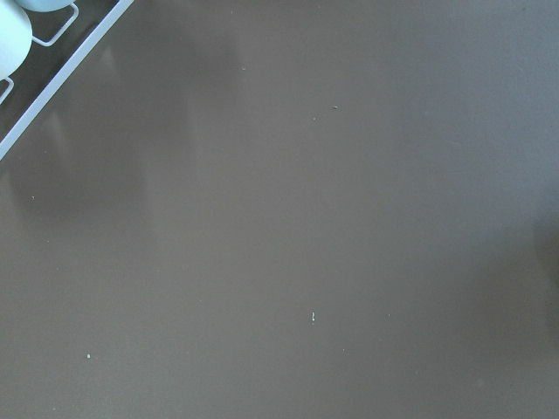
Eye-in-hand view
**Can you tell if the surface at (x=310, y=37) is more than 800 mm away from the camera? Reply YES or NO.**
NO

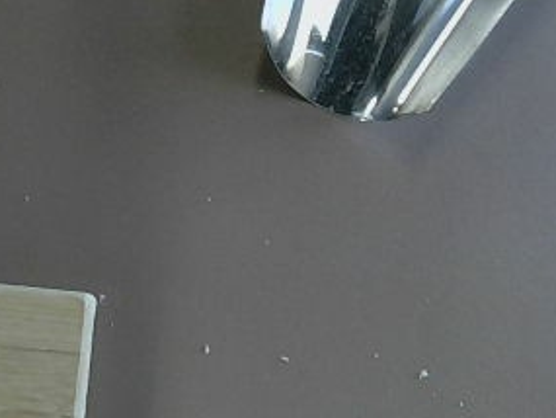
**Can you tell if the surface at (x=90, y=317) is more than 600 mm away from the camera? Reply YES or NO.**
NO

